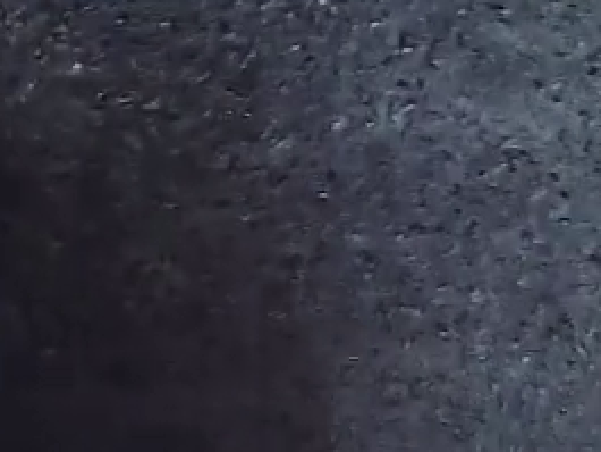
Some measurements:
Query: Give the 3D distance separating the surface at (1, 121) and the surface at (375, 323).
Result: 3.7cm
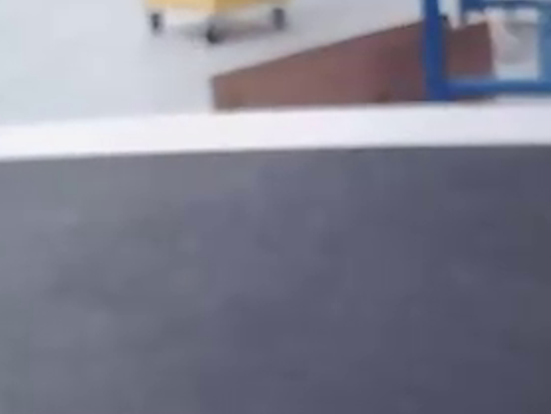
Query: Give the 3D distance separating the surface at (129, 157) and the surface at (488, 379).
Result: 52.8cm
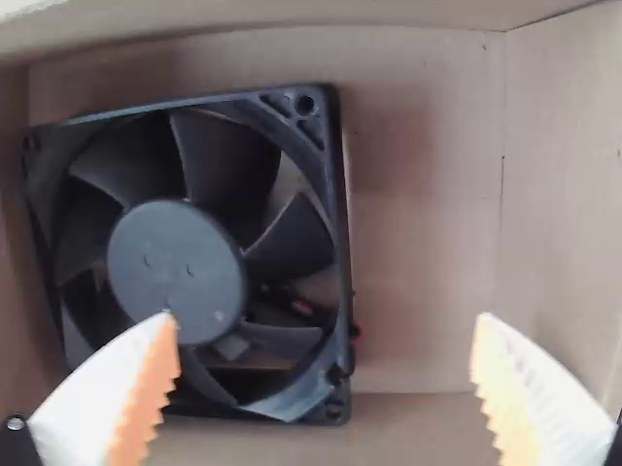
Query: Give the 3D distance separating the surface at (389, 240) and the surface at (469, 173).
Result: 3.4cm
